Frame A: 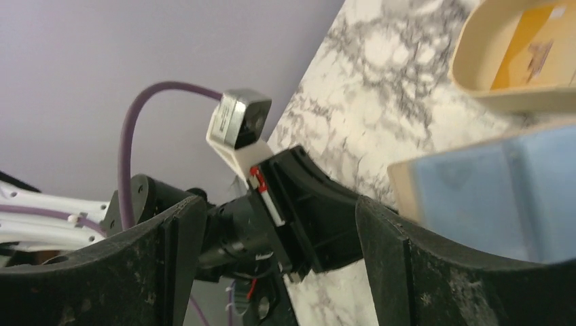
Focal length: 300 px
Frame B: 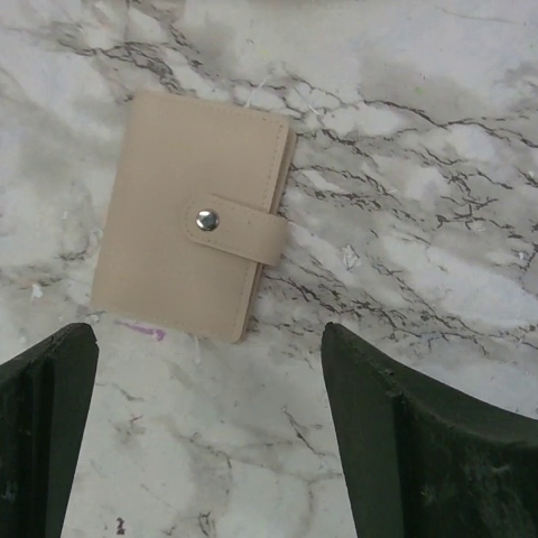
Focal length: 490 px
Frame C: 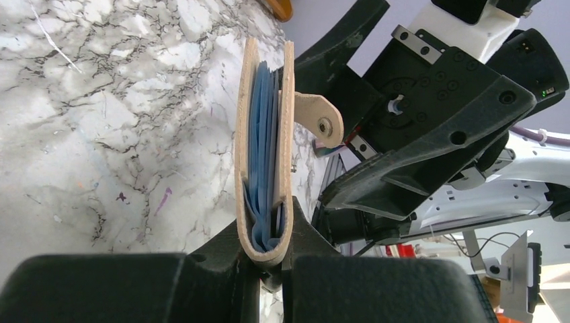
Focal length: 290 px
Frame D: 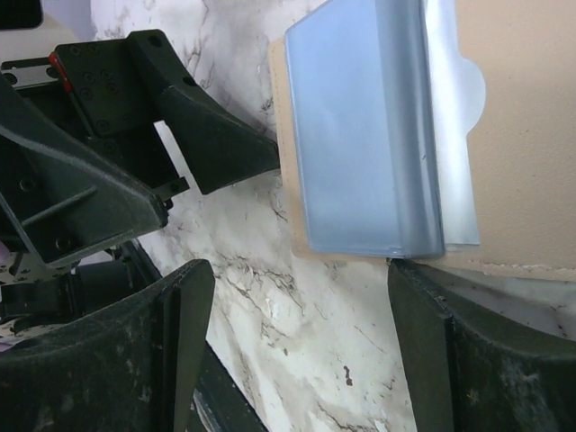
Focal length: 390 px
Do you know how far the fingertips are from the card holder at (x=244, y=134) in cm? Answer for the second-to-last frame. 7.1 centimeters
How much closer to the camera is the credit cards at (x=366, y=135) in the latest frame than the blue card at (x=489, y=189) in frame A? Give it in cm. 4.8 centimeters
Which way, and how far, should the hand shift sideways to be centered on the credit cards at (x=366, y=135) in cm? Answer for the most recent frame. 2.5 centimeters to the right
